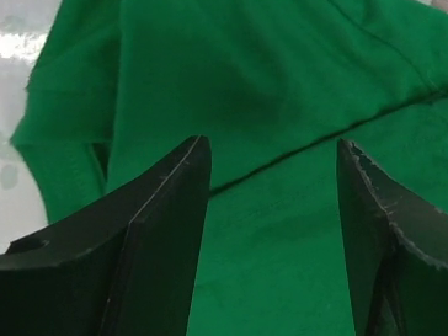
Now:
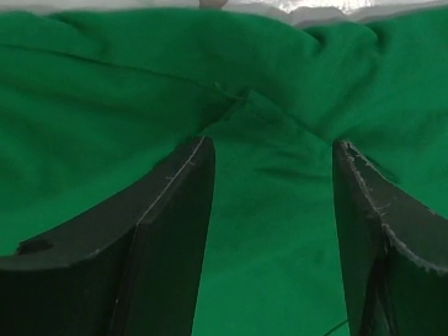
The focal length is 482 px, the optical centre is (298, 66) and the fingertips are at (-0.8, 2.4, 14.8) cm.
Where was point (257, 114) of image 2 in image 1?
out of view
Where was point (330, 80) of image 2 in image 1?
out of view
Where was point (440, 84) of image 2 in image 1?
out of view
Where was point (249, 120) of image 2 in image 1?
out of view
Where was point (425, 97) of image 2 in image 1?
out of view
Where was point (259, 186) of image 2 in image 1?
[431, 171]
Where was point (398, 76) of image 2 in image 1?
out of view
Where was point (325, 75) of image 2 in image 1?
out of view
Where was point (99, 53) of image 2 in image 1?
[358, 15]
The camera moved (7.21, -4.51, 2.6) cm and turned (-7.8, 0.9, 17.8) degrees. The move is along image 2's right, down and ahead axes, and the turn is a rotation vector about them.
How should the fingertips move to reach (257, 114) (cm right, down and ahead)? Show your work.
Match in image 1: out of view, so can't triangulate
Depth ≈ 16.8 cm
Right of the camera = (x - centre x) · depth / focal length = (257 - 298) · 16.8 / 482 = -1.4 cm
Down from the camera = (y - centre y) · depth / focal length = (114 - 66) · 16.8 / 482 = 1.7 cm
Offset = (right, down, depth) - fingertips = (-1.4, 1.7, 16.8) - (-0.8, 2.4, 14.8) = (-0.6, -0.7, 2.0) cm
Between the fingers? no
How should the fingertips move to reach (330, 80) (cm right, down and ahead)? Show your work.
Match in image 1: out of view, so can't triangulate
Depth ≈ 17.3 cm
Right of the camera = (x - centre x) · depth / focal length = (330 - 298) · 17.3 / 482 = 1.1 cm
Down from the camera = (y - centre y) · depth / focal length = (80 - 66) · 17.3 / 482 = 0.5 cm
Offset = (right, down, depth) - fingertips = (1.1, 0.5, 17.3) - (-0.8, 2.4, 14.8) = (1.9, -1.9, 2.5) cm
Between the fingers? no
